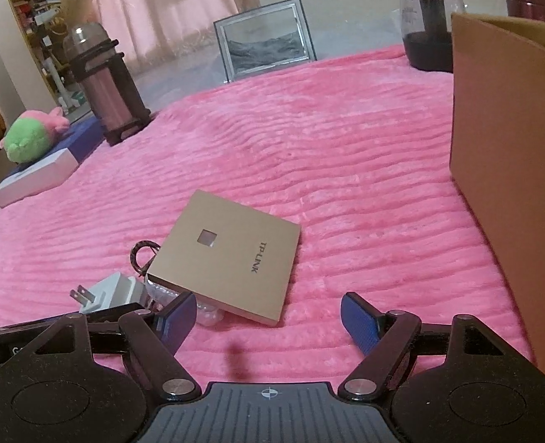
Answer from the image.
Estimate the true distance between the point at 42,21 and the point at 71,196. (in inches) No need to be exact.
Approx. 61in.
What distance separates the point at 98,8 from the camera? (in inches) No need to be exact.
Approx. 61in.
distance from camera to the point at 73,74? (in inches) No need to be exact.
Approx. 20in.
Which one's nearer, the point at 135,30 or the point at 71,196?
The point at 71,196.
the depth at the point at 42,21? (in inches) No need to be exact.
Approx. 43in.
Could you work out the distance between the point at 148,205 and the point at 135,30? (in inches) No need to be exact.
Approx. 79in.
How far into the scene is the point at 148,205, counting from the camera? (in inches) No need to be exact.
Approx. 14in.
